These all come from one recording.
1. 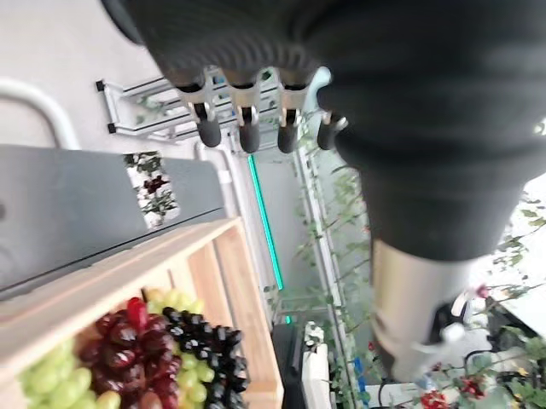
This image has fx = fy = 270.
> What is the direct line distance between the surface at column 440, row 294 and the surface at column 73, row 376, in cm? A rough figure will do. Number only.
27
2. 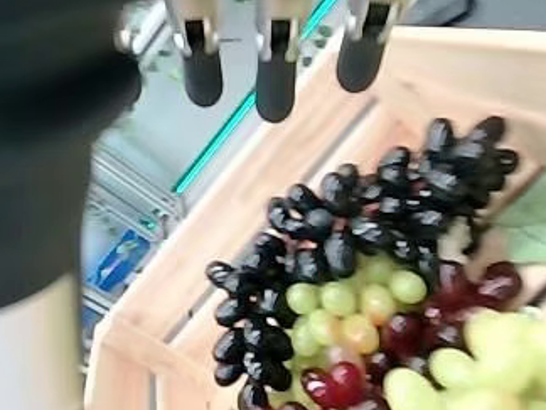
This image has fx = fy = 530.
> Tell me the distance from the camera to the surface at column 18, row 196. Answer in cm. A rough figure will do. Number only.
7
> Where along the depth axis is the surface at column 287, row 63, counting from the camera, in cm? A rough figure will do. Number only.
18
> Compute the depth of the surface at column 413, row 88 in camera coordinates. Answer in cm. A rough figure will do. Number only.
38
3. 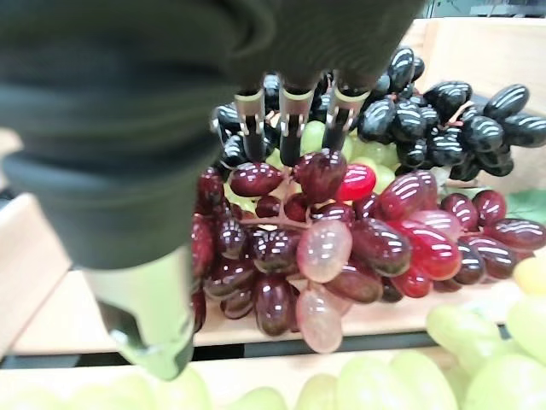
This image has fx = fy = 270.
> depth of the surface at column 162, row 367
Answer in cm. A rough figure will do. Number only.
8
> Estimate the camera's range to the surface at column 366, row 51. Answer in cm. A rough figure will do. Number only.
7
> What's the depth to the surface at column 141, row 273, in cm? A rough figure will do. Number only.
6
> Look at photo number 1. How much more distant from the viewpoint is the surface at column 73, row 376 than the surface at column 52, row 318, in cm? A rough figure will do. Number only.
8
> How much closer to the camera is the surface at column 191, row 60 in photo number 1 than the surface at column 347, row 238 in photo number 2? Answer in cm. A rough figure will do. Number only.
20
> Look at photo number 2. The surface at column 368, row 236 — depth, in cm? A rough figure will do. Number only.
28
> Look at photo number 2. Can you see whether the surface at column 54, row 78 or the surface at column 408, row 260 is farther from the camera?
surface at column 408, row 260
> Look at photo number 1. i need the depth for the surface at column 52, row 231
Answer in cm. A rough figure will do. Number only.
26
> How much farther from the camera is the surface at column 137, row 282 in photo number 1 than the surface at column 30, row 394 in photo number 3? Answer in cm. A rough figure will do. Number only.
8
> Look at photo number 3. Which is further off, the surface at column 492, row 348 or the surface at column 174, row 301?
surface at column 492, row 348
